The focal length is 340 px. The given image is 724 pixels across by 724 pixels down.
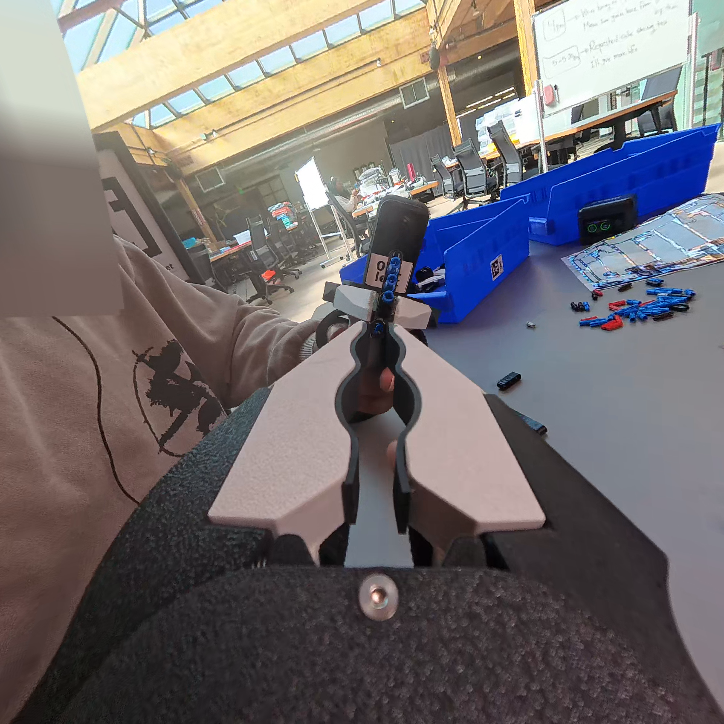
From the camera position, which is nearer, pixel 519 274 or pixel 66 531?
pixel 66 531

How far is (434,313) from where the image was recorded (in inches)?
9.48

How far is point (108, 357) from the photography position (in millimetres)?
305

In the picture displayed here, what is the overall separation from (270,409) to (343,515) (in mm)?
33

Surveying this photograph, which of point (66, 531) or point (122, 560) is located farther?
point (66, 531)

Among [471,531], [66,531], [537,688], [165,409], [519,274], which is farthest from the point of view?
[519,274]

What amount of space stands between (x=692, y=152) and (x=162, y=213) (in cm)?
97.6

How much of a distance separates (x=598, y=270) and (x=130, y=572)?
1.822 ft

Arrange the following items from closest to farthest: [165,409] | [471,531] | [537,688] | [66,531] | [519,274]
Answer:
[537,688], [471,531], [66,531], [165,409], [519,274]

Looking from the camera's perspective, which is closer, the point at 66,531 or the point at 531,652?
the point at 531,652

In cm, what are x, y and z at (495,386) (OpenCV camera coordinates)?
(12.8, 2.3, 32.0)

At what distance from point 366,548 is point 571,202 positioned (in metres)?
0.615

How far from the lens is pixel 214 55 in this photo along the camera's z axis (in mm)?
4418

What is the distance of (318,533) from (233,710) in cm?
3.1

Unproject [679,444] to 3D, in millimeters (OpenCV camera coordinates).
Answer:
(197, 51, 202)

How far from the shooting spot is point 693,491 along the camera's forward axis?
0.178 meters

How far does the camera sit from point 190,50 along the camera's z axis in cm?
440.9

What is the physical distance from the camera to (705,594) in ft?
0.467

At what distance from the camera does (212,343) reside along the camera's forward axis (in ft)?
1.347

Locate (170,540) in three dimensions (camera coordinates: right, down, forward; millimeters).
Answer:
(-33, 31, 63)

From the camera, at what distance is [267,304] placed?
15.810 feet

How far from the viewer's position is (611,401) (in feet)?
0.826

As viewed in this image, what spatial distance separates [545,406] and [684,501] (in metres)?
0.108
